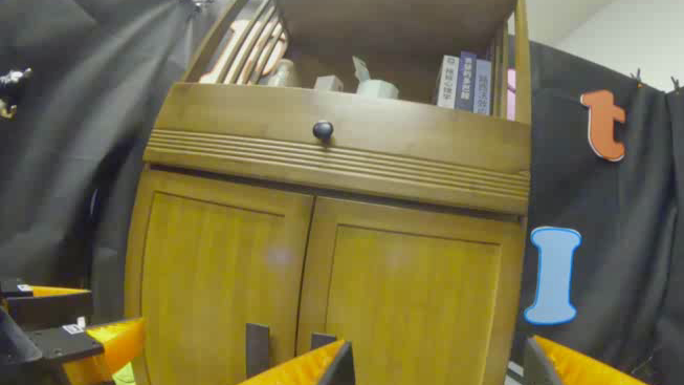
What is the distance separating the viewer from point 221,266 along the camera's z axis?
0.420 m

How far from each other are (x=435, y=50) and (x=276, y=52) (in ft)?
1.464

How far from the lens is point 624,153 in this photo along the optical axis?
80.1 cm

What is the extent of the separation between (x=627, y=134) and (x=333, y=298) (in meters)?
1.120

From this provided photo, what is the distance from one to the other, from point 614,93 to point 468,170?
0.991 m

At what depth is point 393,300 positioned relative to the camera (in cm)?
39.2

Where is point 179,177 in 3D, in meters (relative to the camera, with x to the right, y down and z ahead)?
(-0.238, -0.025, 0.448)

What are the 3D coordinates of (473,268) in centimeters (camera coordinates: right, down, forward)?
(16.5, 11.0, 39.2)

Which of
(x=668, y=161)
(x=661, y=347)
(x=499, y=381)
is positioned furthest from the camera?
(x=668, y=161)

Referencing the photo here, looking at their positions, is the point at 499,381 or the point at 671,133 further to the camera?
the point at 671,133

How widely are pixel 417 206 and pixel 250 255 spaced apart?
0.228m

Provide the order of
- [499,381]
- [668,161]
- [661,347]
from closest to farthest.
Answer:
[499,381], [661,347], [668,161]

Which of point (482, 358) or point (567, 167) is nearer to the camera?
point (482, 358)

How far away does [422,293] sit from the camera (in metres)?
0.392

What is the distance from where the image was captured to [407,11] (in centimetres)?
72.7

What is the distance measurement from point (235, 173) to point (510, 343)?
449 millimetres

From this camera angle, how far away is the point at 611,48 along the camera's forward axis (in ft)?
4.688

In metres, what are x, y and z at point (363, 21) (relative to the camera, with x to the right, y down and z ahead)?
(0.028, -0.519, 0.802)

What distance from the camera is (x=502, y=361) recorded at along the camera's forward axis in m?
0.359

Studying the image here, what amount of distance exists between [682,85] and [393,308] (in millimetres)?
1488

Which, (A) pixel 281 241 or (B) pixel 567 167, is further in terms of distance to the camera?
(B) pixel 567 167

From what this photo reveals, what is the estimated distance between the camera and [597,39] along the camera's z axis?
5.287 ft

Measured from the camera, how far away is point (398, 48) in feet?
2.876
